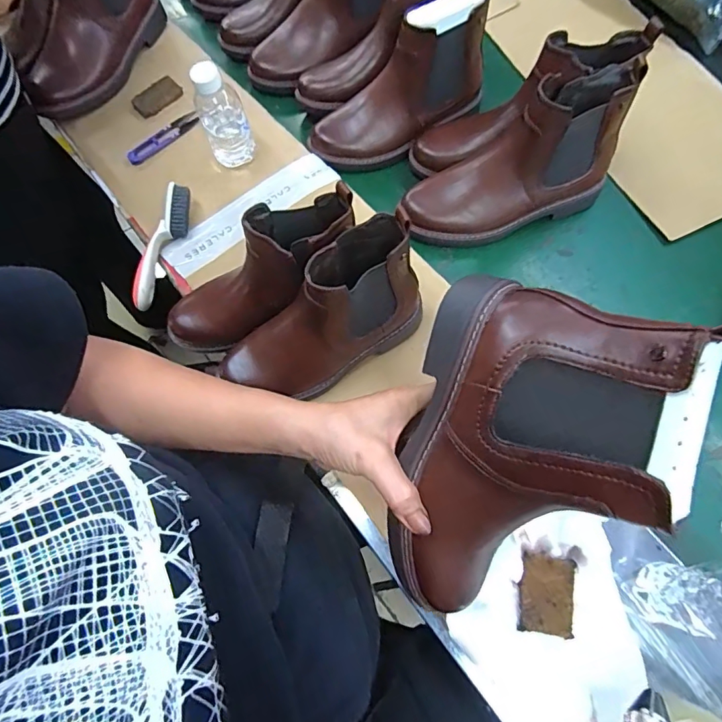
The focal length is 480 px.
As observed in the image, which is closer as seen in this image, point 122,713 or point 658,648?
point 122,713

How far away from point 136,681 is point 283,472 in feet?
0.746

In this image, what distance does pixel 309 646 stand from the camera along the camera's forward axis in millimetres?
333

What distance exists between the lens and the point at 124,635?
20.0 cm

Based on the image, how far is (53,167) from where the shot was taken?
0.926 meters

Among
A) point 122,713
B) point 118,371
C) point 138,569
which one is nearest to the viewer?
point 122,713

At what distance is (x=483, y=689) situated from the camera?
439 millimetres

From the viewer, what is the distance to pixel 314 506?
16.54 inches

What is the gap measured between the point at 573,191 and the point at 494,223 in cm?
10.7

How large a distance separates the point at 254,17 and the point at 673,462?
84.8 centimetres

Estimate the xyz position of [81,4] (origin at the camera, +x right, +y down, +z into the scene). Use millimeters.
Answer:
(-388, -496, 664)

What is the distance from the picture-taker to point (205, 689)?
21.8 centimetres

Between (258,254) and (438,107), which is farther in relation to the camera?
(438,107)

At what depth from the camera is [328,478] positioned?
1.706 ft

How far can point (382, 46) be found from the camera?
655 millimetres

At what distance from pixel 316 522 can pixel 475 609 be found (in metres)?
0.185

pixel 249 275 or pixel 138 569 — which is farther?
pixel 249 275

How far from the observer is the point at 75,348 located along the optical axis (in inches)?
12.92

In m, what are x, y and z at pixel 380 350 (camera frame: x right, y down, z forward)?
(0.023, -0.013, 0.542)

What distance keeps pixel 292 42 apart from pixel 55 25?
31.8 cm

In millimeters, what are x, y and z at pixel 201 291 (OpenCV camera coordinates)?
(-184, -81, 555)

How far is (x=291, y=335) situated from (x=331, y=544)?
0.211 meters

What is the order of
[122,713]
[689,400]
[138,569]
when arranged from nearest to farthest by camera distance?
[122,713] < [138,569] < [689,400]
